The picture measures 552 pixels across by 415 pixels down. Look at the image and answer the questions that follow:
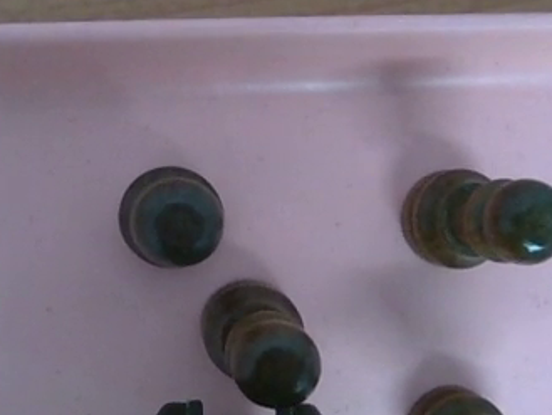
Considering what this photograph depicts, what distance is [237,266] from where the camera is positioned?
10.4 centimetres

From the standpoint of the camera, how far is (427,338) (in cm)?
11.1

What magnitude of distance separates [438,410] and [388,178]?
0.124ft

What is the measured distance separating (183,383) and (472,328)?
0.049 meters

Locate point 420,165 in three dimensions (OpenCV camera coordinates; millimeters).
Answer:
(24, -7, 110)

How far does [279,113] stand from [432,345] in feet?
0.151

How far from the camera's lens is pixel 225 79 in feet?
0.333

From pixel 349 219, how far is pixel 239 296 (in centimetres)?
2.3

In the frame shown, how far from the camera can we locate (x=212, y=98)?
10.3cm

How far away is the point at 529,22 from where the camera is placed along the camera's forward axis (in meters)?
0.100

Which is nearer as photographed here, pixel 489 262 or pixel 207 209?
pixel 207 209

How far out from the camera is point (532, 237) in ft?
0.282

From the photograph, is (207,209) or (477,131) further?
(477,131)

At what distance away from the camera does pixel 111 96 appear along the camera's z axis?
0.099 metres

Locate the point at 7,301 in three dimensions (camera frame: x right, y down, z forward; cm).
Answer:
(-4.1, 1.4, 9.7)

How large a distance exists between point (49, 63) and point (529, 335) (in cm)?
9.0

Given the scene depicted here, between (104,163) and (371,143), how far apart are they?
0.043 metres

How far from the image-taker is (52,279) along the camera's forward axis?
99 millimetres

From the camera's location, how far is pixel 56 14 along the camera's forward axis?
10.1cm

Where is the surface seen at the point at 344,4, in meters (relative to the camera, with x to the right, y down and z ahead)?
(0.011, -0.034, 0.111)

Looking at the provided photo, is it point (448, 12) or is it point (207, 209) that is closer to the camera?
point (207, 209)
